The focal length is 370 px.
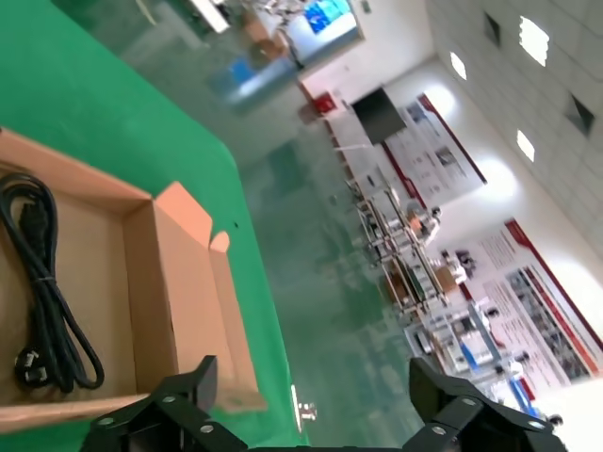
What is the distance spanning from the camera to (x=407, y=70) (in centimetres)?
637.6

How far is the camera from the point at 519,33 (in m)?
4.054

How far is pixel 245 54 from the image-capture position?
4.859 metres

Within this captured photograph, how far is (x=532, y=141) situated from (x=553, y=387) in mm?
2947

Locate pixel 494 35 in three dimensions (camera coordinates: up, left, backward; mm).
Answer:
(2388, -2368, -4528)

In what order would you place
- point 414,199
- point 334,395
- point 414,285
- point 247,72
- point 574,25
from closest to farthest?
point 334,395
point 574,25
point 247,72
point 414,285
point 414,199

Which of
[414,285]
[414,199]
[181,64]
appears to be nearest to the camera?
[181,64]

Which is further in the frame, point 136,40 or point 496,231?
point 496,231

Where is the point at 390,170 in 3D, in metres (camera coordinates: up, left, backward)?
(0.928, -1.427, -6.044)

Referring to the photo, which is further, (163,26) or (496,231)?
(496,231)

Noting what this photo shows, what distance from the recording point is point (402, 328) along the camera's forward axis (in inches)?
186.69

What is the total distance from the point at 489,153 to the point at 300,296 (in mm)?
4257

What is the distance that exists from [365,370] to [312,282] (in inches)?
35.52

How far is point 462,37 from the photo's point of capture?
531.7 centimetres

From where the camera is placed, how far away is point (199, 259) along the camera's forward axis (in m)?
0.577

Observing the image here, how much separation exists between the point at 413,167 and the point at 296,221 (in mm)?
3162

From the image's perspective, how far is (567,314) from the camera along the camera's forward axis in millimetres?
4205

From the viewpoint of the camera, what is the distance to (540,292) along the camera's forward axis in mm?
4439

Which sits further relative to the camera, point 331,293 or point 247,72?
point 247,72

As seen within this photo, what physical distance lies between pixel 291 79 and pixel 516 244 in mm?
4446

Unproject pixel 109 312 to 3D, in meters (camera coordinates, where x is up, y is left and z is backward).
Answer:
(-0.092, 0.210, -0.398)

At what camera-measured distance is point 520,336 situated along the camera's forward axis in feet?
13.983

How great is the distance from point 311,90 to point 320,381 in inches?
207.65
